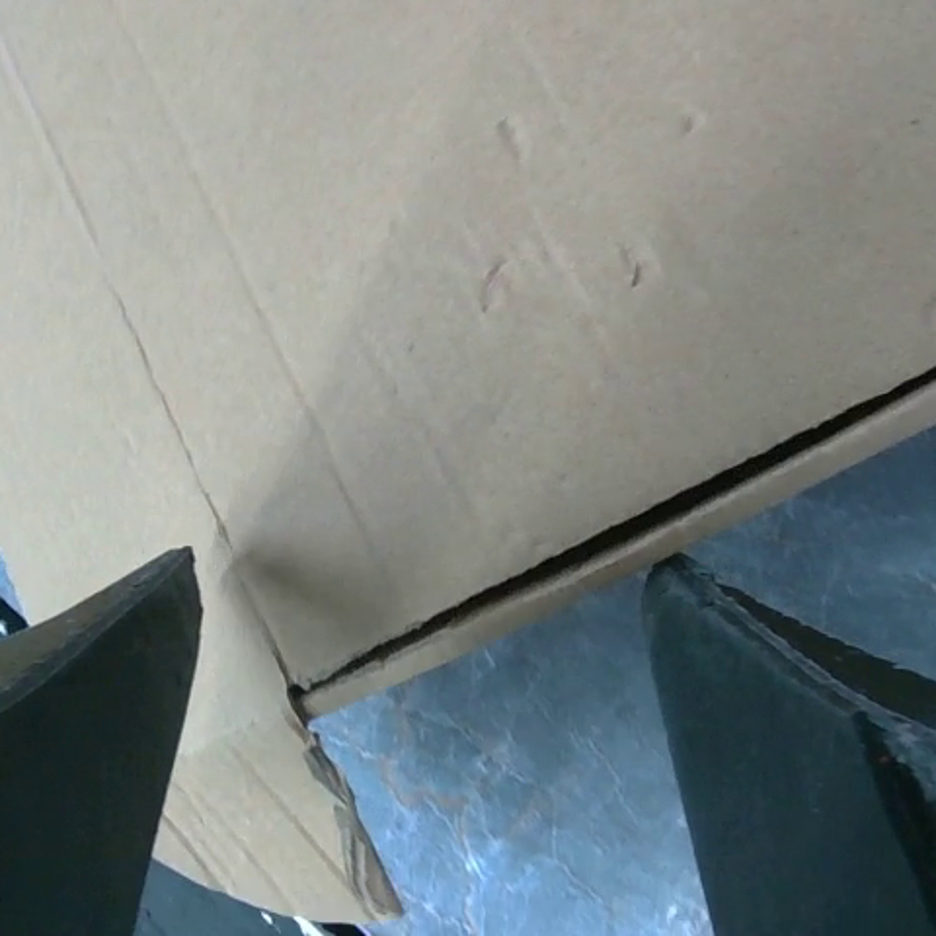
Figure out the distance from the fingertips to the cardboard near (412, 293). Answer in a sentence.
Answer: The gap from the gripper tips to the cardboard is around 4.7 cm.
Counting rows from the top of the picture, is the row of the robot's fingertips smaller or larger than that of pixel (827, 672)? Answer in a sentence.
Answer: The row number is smaller for the robot's fingertips.
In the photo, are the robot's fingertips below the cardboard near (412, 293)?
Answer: Yes.
